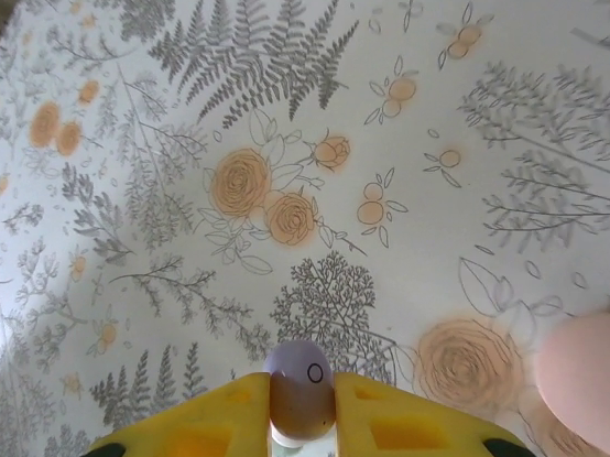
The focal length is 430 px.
I need the actual distance from the worktop at 218,99 to the pink case at 594,378, not the on-screen one.
about 230mm
From the camera, how far is the pink case at 594,378?
about 131mm
Can you tell how far the worktop at 218,99 is from the camera?
about 263mm
closest to cam between the spot at pixel 591,327 and the spot at pixel 463,26?
the spot at pixel 591,327
